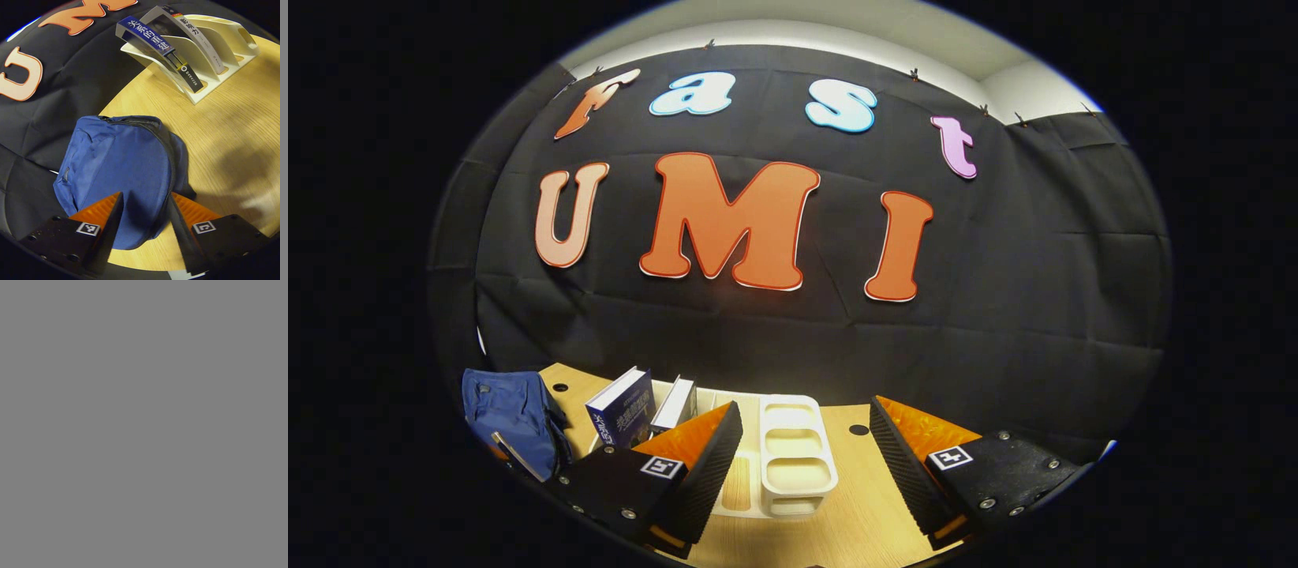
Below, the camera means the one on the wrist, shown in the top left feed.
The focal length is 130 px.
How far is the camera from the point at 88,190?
8.66 inches

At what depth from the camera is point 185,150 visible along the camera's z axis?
19.0 cm

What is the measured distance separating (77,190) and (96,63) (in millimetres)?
546

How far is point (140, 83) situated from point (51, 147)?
0.66 metres

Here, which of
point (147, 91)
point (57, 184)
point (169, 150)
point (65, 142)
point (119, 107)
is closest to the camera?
point (169, 150)

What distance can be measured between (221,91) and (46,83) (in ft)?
2.13

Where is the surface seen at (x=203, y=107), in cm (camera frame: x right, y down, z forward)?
(12.7, -7.5, 21.6)

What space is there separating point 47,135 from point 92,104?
0.34 metres

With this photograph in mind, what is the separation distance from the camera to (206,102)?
0.21m

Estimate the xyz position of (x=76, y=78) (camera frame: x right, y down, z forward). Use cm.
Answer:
(-29.0, -31.9, 44.9)

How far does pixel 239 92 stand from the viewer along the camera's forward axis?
166 millimetres

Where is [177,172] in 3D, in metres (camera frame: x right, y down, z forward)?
(0.051, 0.050, 0.159)

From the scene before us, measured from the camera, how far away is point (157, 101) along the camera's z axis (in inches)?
13.48

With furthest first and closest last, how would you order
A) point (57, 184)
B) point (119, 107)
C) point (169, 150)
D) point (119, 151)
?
point (119, 107)
point (57, 184)
point (119, 151)
point (169, 150)

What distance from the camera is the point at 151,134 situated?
7.12 inches

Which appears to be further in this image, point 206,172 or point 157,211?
point 206,172

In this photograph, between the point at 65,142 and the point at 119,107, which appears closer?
the point at 119,107

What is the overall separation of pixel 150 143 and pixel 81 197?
0.659 ft

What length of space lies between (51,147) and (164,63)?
777 mm

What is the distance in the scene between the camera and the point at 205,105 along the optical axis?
0.21 m

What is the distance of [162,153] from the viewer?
0.15 meters

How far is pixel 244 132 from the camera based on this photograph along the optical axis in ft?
0.47

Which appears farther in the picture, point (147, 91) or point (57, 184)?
point (147, 91)
